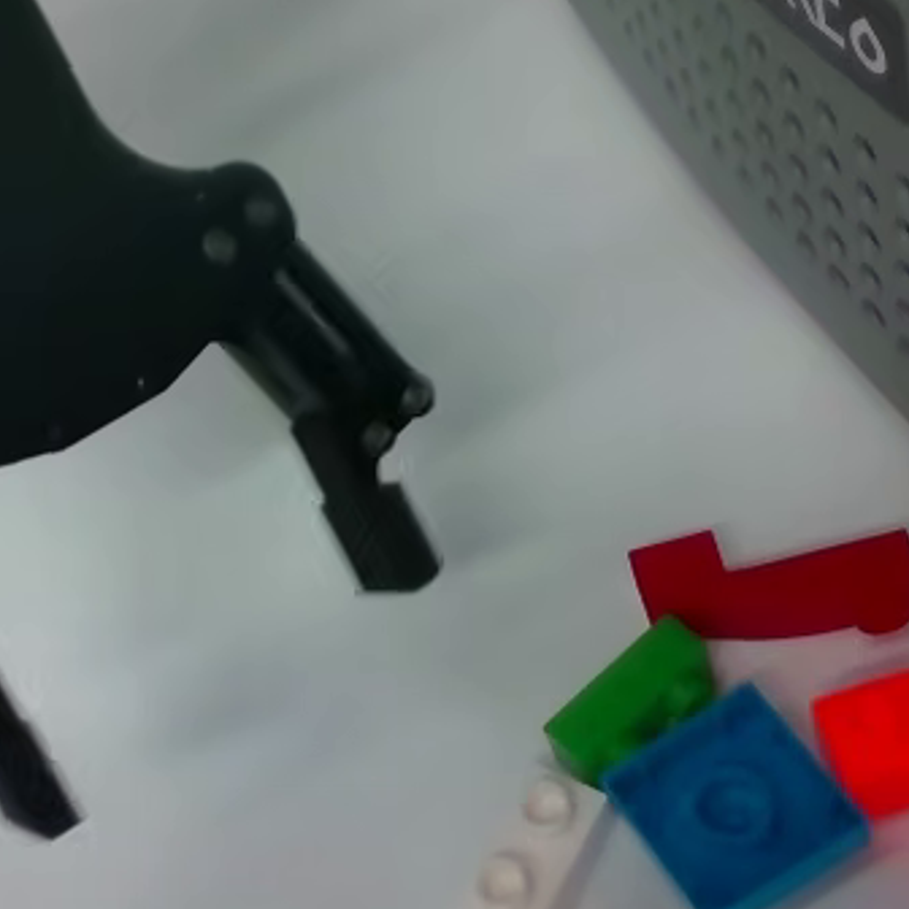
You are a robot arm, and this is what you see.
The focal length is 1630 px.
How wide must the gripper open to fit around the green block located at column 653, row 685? 14 millimetres
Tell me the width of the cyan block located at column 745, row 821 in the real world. 31 millimetres
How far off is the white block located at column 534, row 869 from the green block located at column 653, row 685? 39 millimetres
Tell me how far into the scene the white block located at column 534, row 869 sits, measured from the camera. 292 millimetres
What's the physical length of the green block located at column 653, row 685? 33 millimetres
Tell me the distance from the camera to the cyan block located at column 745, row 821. 275 millimetres
